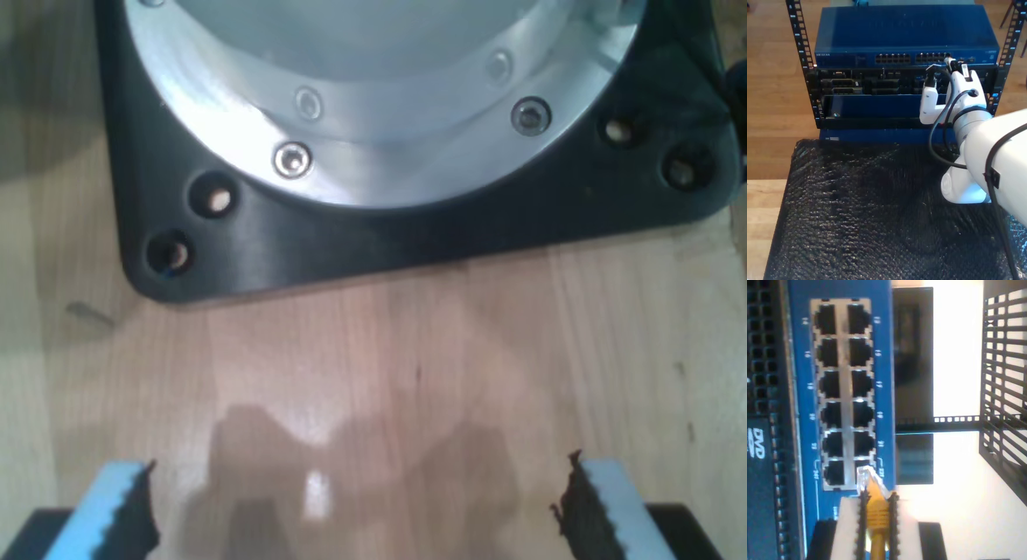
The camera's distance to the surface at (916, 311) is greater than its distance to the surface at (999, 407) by 195.8 cm.
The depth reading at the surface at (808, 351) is 17.1 cm.
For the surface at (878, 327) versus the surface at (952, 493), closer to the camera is the surface at (878, 327).
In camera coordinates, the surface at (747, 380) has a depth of 16.2 cm.
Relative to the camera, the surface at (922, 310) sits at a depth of 246.6 cm.
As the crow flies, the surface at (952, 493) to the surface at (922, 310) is 134.2 cm.
